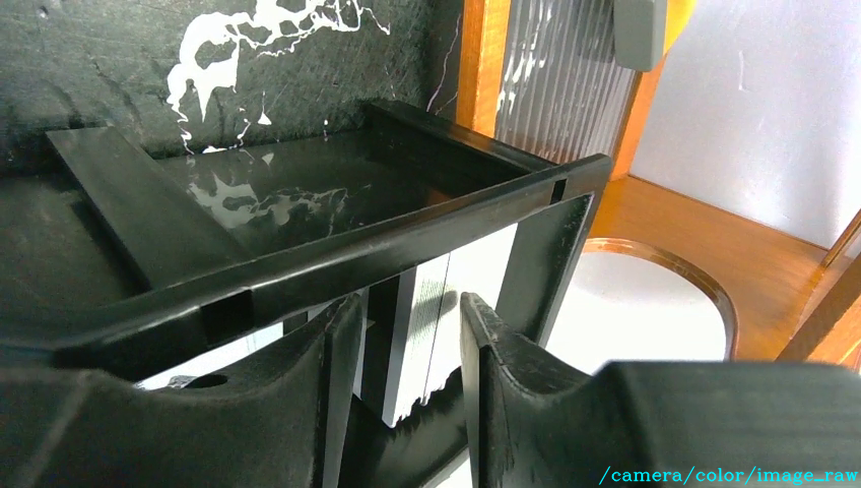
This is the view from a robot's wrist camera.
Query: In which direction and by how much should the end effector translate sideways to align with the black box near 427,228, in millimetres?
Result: 7mm right
